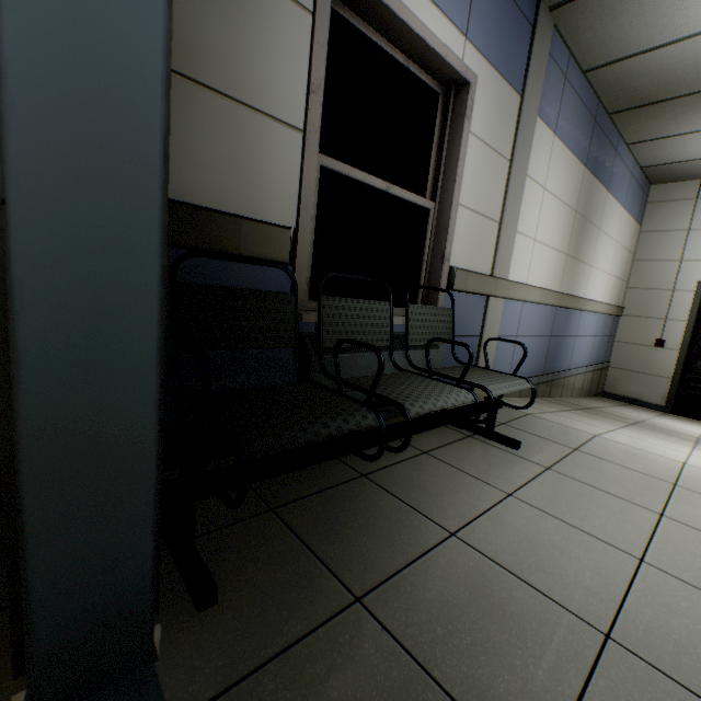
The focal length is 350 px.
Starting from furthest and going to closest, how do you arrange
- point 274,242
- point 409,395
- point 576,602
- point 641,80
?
point 641,80, point 274,242, point 409,395, point 576,602

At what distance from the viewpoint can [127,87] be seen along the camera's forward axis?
1.81ft

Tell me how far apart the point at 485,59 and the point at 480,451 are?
2.72 m

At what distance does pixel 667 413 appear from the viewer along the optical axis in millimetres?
6043

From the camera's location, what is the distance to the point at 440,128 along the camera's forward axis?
101 inches

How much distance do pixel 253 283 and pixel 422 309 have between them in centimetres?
109

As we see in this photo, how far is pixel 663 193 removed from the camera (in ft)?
20.0

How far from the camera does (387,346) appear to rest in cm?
225

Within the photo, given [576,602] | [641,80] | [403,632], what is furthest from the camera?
[641,80]

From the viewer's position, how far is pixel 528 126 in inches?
118

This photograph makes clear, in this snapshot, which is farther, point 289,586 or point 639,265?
point 639,265

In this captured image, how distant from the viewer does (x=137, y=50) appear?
1.81 ft

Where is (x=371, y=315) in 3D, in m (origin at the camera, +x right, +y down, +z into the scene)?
(0.12, -0.19, 1.95)

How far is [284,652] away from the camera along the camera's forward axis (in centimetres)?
85

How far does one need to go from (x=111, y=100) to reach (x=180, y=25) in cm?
113

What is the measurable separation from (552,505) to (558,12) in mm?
3764

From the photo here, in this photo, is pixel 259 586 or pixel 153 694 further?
pixel 259 586

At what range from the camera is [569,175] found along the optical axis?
3.84 m

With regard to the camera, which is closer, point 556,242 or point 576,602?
point 576,602

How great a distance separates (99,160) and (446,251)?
2.37m

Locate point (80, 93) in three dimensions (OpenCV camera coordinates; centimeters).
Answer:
(-40, -38, 52)

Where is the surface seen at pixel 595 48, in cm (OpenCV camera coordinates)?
(223, -275, 320)

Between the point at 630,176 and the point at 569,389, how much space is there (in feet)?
11.1
